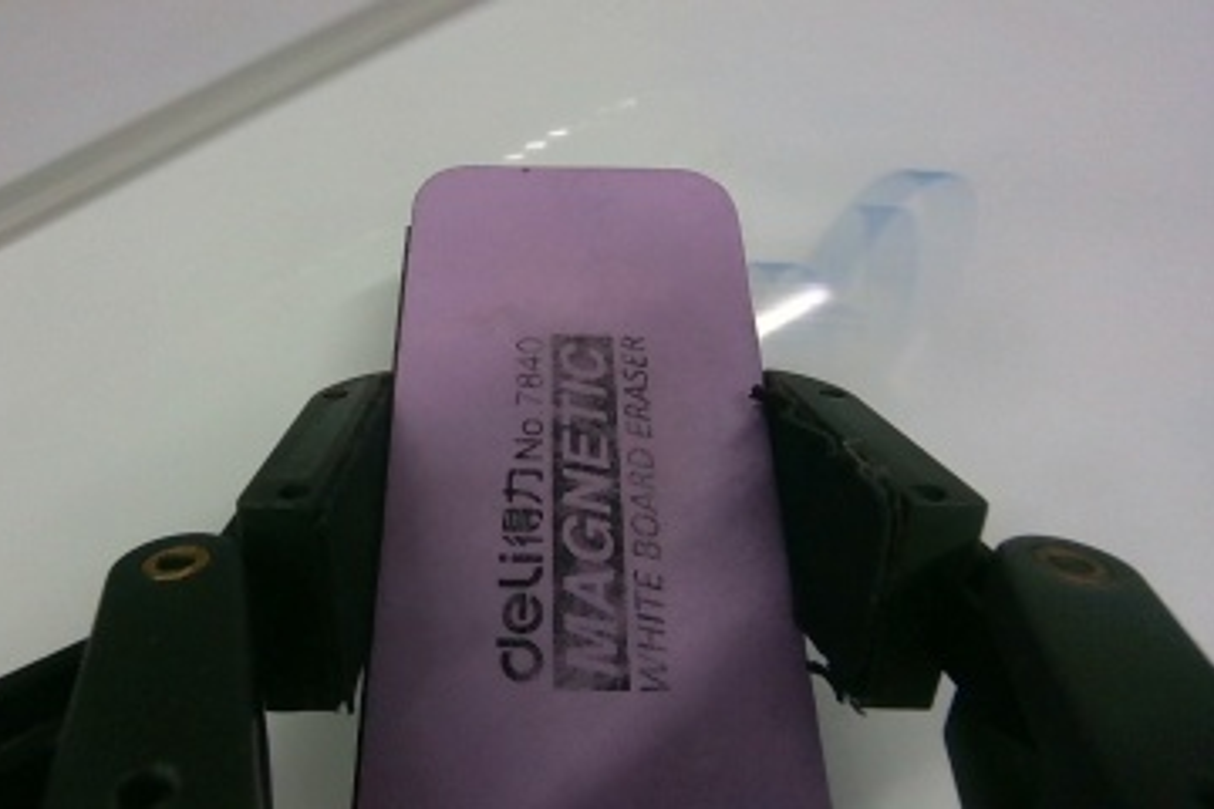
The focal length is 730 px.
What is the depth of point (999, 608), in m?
0.060
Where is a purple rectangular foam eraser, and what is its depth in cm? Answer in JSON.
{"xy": [588, 679], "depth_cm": 7.6}
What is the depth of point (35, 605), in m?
0.127
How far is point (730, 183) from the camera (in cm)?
15.0
